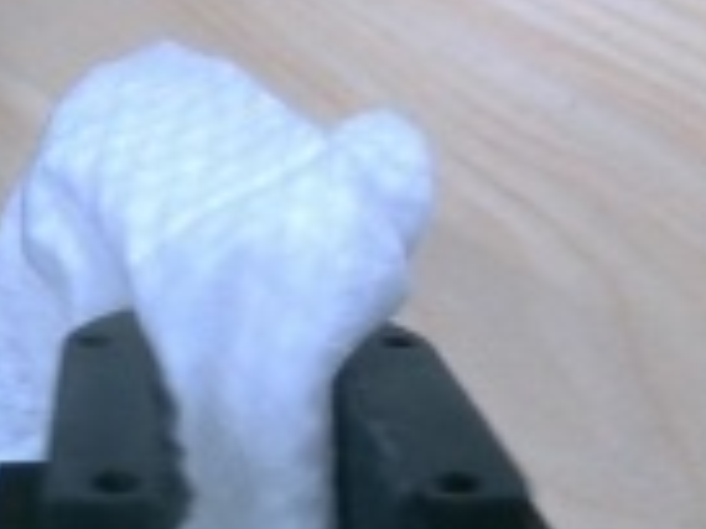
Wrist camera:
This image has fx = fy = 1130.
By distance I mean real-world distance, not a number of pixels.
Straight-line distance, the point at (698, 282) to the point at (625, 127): 28 millimeters.
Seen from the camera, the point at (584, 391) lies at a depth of 145 millimeters.
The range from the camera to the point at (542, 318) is 152 millimeters.
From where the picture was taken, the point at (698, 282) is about 155 millimeters away.
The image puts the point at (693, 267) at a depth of 157 millimeters.
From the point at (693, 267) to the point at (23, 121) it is 99 millimeters.
